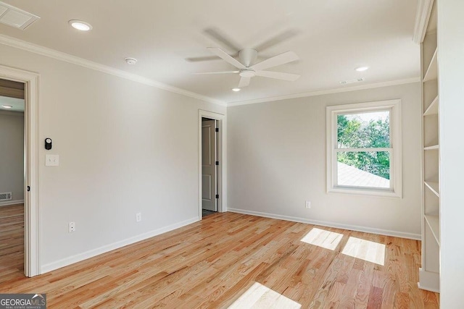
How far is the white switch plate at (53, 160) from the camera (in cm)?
278.0
